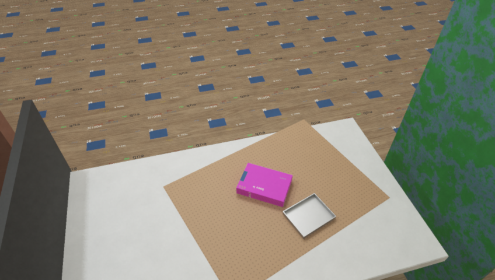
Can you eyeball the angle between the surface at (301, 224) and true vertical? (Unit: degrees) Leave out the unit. 90
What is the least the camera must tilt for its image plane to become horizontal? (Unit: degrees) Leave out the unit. 43
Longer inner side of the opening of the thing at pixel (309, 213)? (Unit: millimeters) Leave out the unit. 104
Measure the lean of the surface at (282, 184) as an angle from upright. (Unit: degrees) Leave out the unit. 90
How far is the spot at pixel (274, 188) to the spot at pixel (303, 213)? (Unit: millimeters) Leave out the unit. 102
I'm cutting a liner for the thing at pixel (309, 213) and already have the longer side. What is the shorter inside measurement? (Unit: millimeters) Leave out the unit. 84
